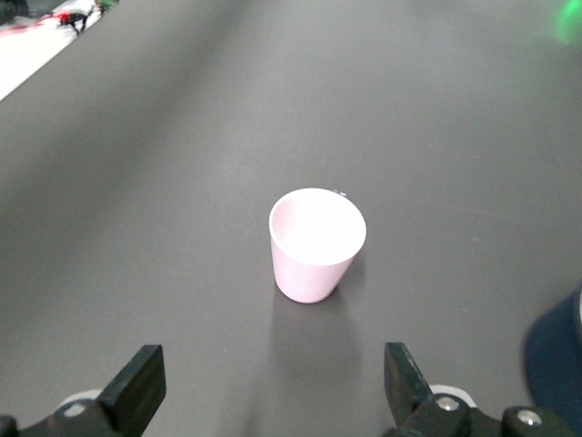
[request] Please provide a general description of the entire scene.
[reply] A pale pink cup stands upright on a plain grey surface, casting a soft shadow. Two black gripper fingers enter from the bottom of the view, and a dark blue rounded object is partly visible at the right edge. A white area with some red and black items appears in the upper left corner, and a green glow is visible in the upper right.
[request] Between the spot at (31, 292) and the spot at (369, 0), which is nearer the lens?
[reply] Pretty sure it's the spot at (31, 292).
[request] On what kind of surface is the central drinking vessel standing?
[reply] On a plain grey surface
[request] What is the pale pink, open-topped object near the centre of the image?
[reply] A cup
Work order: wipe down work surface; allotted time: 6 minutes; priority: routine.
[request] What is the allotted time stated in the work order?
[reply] 6 minutes
